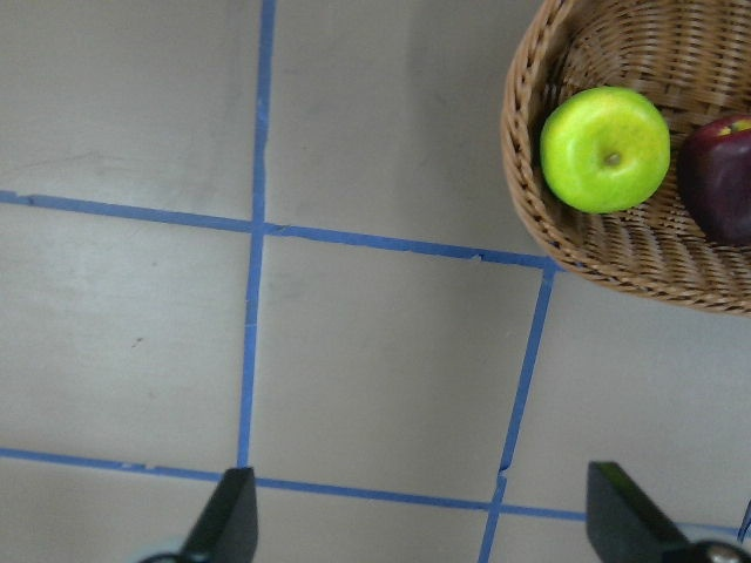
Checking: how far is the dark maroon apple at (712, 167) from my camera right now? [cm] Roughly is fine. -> 35 centimeters
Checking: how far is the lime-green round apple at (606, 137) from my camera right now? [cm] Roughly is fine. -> 34 centimeters
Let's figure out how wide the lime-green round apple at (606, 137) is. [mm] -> 79 millimeters
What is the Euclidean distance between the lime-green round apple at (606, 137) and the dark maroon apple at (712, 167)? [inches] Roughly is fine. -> 3 inches
